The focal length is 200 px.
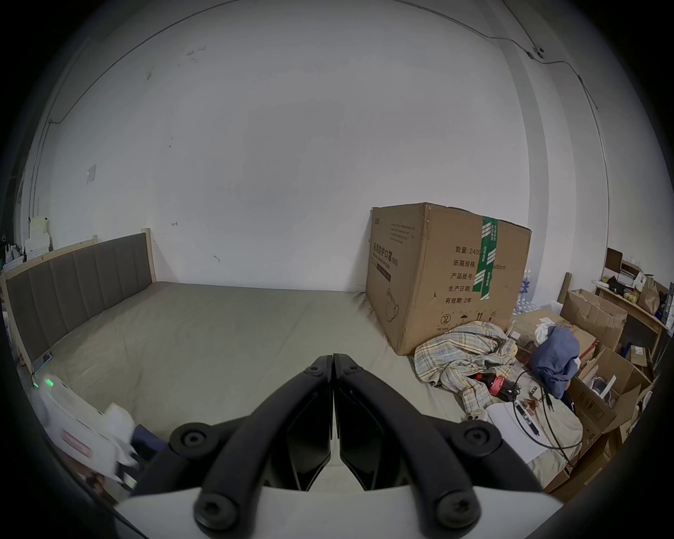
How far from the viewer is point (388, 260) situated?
0.799m

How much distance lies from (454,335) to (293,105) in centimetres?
136.0

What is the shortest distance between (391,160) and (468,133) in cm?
66.3

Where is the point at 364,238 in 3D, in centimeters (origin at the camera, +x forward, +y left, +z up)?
(112.4, -15.4, 18.3)

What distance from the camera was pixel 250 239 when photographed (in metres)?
1.072

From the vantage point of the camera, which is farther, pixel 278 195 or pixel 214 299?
pixel 278 195

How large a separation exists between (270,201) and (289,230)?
0.199m

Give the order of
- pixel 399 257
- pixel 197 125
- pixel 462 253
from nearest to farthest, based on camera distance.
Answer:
1. pixel 462 253
2. pixel 399 257
3. pixel 197 125

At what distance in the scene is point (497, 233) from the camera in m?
0.522

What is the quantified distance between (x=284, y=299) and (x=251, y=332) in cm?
33.4

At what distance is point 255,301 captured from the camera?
938 millimetres

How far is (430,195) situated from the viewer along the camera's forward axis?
1.077 m

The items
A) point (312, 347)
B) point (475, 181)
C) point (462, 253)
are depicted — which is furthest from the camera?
point (475, 181)

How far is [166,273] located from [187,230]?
375 millimetres

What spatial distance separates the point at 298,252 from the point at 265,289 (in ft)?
0.946

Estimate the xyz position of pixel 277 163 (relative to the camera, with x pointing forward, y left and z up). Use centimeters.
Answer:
(97.0, 33.1, 58.7)

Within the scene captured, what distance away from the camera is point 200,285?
1061 mm

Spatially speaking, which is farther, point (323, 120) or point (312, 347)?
point (323, 120)

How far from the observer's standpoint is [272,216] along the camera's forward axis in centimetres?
105.0

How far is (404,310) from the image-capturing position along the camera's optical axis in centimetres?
61.0

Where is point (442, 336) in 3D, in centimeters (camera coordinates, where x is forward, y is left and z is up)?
(57.3, -34.3, -21.8)

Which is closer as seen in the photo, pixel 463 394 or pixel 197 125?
pixel 463 394

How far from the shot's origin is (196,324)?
665 mm
